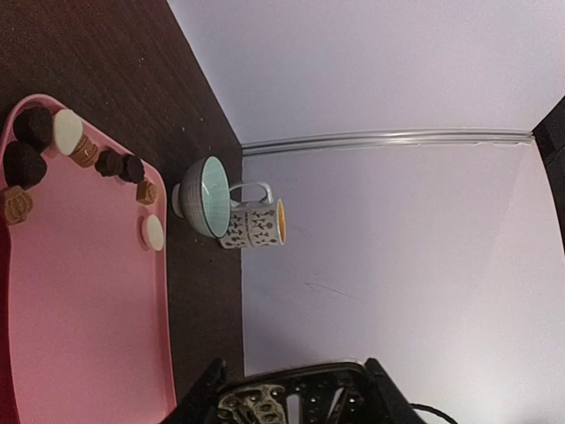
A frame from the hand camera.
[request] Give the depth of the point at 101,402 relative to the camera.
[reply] It's about 18.6 cm away.
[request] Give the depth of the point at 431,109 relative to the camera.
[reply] It's about 70.4 cm away.
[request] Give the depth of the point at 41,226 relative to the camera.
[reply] It's about 16.0 cm away.
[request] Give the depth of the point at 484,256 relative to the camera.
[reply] It's about 68.1 cm away.
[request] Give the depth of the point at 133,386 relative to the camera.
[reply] It's about 23.7 cm away.
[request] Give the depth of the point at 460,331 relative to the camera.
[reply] It's about 63.2 cm away.
